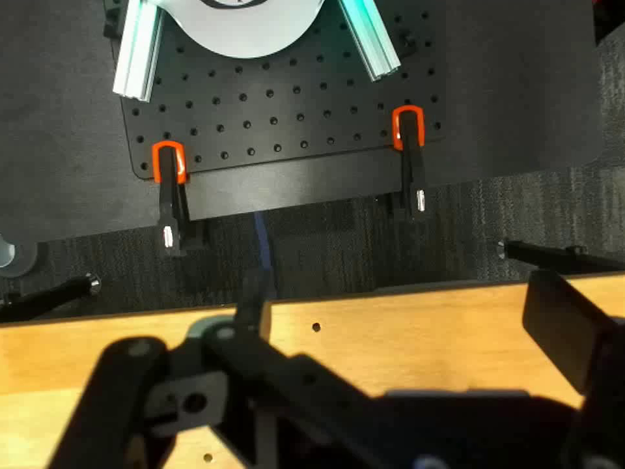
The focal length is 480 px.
**Looking at this photo, what's the depth of the surface at (17, 119)?**
Approximately 45.5 centimeters

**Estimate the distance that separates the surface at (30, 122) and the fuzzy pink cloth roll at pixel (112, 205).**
Not visible

